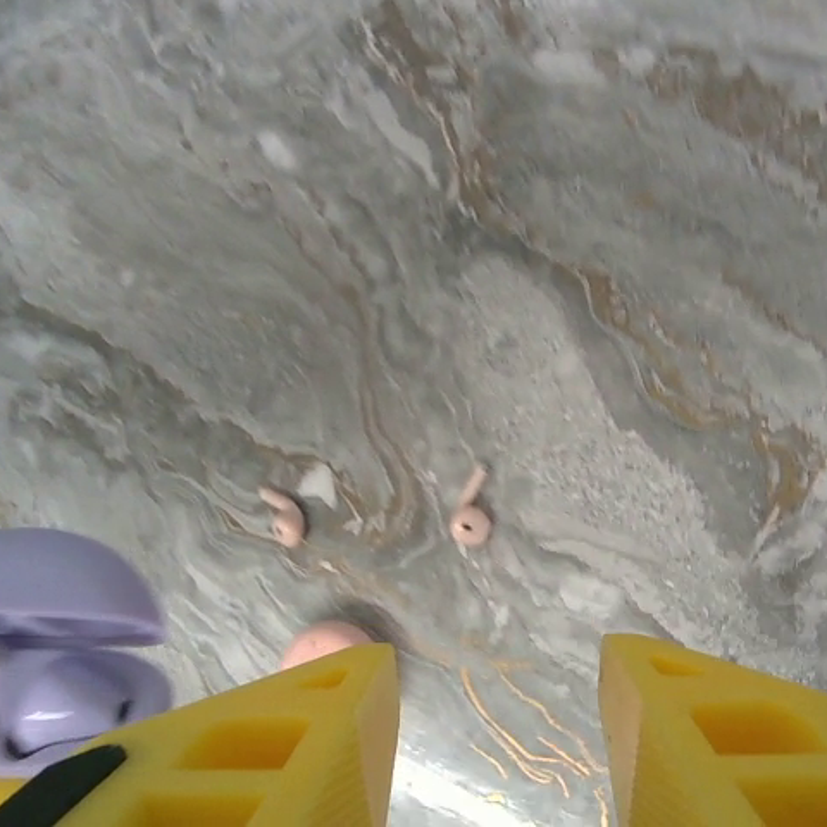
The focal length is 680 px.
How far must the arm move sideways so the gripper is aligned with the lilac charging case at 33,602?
Left 7.4 cm.
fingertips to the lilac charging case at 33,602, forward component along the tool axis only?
Approximately 1.4 cm.
